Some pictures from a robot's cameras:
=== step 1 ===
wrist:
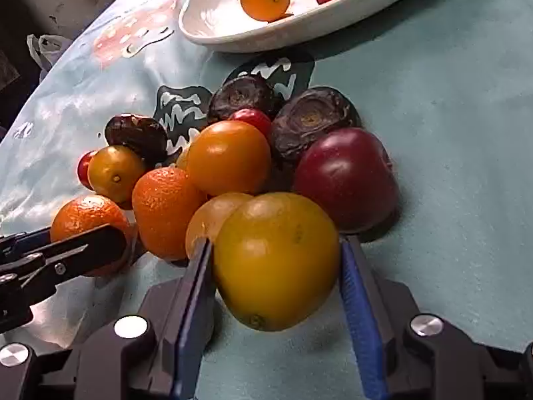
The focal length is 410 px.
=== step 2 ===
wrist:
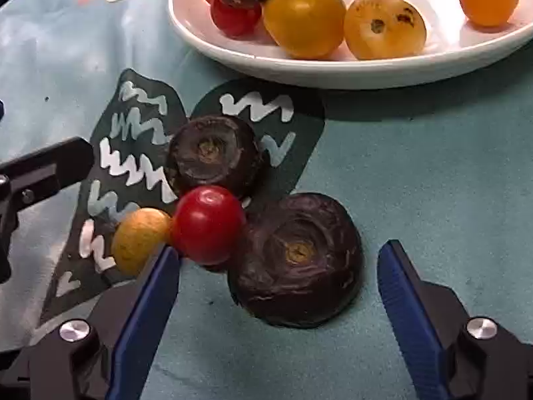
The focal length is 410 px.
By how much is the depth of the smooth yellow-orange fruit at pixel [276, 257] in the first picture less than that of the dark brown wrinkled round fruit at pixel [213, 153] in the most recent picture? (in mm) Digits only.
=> 67
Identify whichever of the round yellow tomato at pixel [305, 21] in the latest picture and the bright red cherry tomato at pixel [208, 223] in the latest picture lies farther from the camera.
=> round yellow tomato
